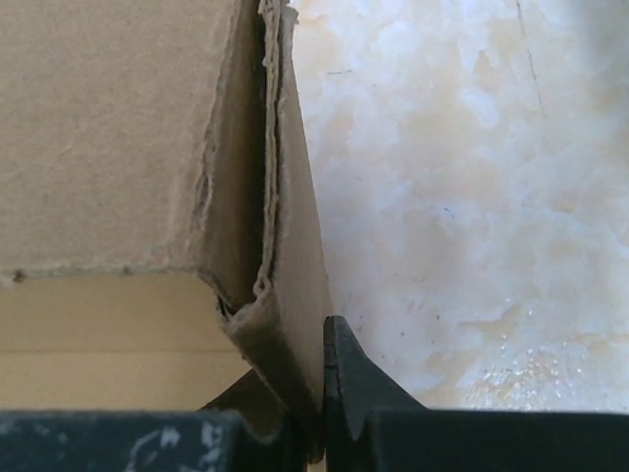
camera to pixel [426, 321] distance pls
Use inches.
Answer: Approximately 8.8 in
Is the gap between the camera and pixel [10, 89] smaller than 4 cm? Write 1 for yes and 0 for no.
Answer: 0
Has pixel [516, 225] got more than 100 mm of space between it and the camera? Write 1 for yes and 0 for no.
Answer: 1
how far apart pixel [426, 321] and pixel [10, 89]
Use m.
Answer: Approximately 0.188 m
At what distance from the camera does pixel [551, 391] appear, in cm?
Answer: Approximately 20.7 cm
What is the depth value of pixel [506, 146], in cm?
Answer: Approximately 23.9 cm
